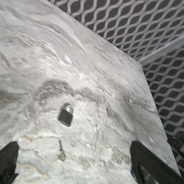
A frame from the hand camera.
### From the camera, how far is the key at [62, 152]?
~26.3 centimetres.

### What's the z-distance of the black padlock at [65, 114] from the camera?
~29.1 centimetres.

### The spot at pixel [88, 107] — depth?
~36.9 centimetres.

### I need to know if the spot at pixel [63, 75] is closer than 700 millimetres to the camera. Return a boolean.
True

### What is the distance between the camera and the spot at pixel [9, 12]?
~26.9 centimetres.

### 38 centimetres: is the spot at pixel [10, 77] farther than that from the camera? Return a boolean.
False

